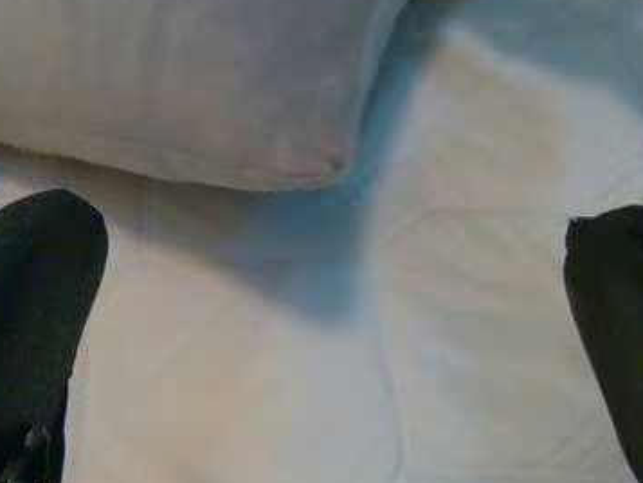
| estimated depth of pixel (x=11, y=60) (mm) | 253 |
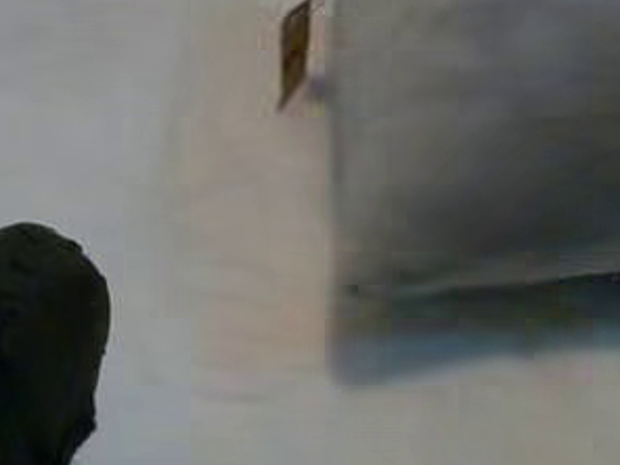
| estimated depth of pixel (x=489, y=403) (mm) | 318 |
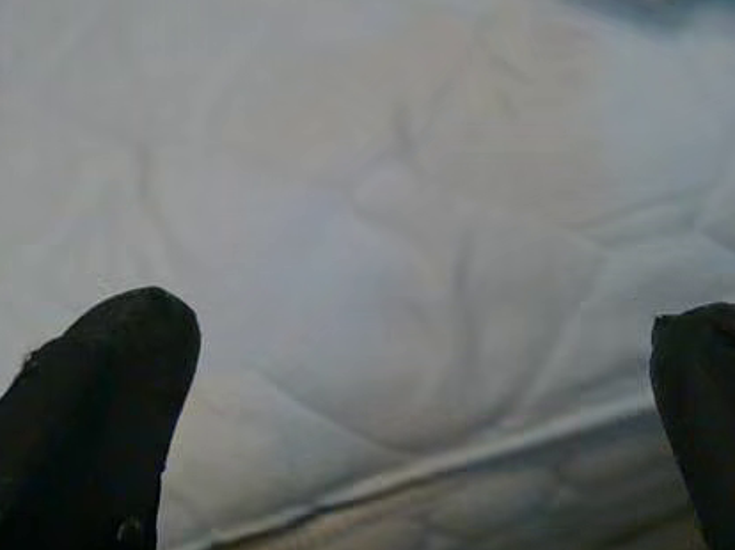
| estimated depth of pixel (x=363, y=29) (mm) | 381 |
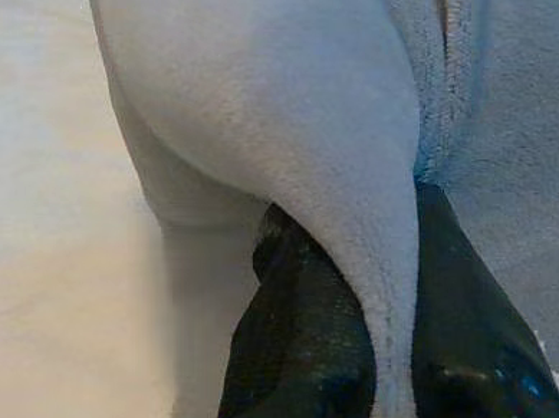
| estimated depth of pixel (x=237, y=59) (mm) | 74 |
